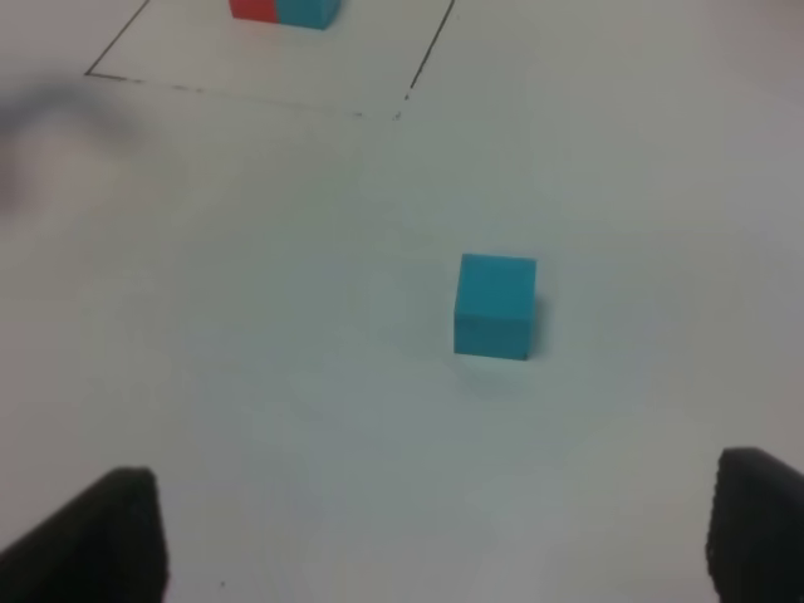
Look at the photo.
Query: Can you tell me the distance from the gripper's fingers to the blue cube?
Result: 280 mm
